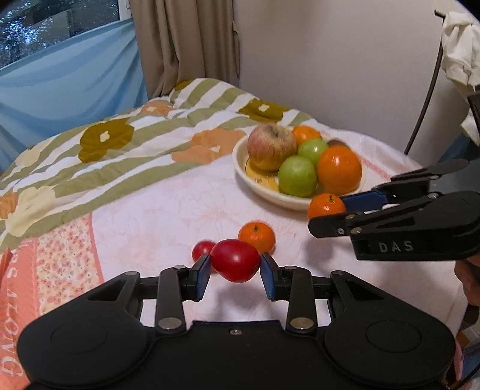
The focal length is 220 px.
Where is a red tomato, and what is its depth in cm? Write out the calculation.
Location: (234, 259)
Edge pixels: (214, 246), (255, 273)
Size in the image = √((255 − 214)² + (273 − 246)²) = 49 px
Actual size ≈ 3.3 cm
Distance = focal length × actual size ÷ size in the image = 220 × 3.3 ÷ 49 = 14.8 cm
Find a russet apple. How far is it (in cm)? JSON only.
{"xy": [270, 142], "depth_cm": 28.6}
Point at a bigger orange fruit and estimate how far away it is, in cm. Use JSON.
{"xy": [339, 167], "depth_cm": 24.1}
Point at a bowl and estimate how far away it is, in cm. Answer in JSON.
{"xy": [285, 201], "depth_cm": 25.1}
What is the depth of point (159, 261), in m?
0.230
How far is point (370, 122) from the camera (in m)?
0.820
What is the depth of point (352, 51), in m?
0.690
